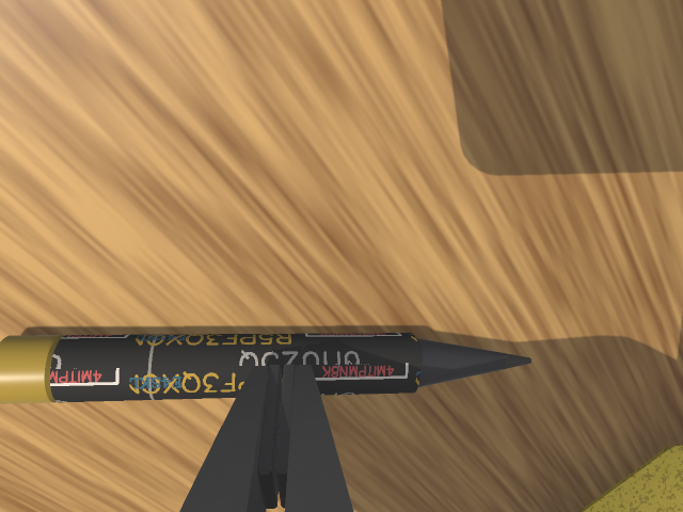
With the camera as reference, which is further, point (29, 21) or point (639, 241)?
point (639, 241)

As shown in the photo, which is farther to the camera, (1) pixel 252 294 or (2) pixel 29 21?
(1) pixel 252 294

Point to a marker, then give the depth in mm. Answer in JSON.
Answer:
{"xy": [226, 364], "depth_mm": 101}

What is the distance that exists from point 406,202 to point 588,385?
82mm

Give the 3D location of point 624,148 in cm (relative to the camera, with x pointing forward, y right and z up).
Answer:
(10.3, 6.0, 2.3)

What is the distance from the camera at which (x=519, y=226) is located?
0.109 metres

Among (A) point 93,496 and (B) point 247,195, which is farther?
(A) point 93,496

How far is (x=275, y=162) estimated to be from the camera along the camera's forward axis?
9.4 cm

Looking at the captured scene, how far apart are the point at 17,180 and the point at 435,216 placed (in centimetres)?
8.2

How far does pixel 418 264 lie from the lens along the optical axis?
0.110m

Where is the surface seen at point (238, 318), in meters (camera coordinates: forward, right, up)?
(0.110, -0.024, -0.014)

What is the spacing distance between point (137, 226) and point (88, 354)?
2.8cm

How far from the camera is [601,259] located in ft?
0.381

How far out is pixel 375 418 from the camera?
132 mm

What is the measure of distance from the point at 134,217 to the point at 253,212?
23 mm

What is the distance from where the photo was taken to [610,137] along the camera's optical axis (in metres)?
0.101

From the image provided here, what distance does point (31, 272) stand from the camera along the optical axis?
0.098 m

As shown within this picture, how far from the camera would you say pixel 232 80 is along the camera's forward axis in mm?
86
